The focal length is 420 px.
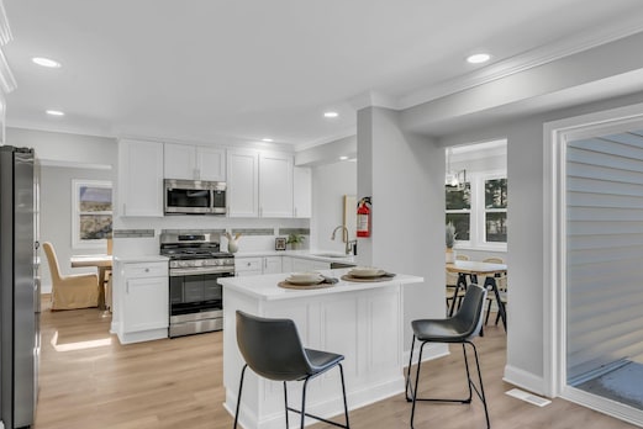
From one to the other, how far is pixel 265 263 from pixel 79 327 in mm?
2491

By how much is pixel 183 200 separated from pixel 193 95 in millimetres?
1854

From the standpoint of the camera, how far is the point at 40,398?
324 cm

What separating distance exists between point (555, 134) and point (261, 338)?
8.59 feet

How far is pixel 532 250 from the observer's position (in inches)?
128

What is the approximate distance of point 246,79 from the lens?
3.42 meters

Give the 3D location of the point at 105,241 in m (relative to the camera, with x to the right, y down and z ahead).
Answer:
(-4.11, 0.51, 8.07)

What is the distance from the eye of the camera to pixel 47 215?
754cm

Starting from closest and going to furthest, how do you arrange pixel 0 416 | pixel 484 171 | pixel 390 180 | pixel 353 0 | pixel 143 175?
1. pixel 353 0
2. pixel 0 416
3. pixel 390 180
4. pixel 143 175
5. pixel 484 171

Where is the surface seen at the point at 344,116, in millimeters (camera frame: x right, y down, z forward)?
(257, -1058, 4501)

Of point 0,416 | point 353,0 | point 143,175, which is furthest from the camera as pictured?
point 143,175

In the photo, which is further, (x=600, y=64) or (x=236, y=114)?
(x=236, y=114)

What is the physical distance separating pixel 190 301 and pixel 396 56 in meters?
3.74

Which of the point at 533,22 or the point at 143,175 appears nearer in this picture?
the point at 533,22

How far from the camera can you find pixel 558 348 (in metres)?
3.09

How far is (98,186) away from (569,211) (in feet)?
25.6

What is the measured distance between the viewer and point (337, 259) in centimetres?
497

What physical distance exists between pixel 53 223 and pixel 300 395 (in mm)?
6821

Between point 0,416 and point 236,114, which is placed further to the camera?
point 236,114

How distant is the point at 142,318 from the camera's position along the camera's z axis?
190 inches

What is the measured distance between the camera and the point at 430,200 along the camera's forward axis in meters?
4.13

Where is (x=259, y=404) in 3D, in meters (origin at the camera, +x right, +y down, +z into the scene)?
(-0.38, 1.17, 2.55)

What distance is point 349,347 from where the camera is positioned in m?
2.91
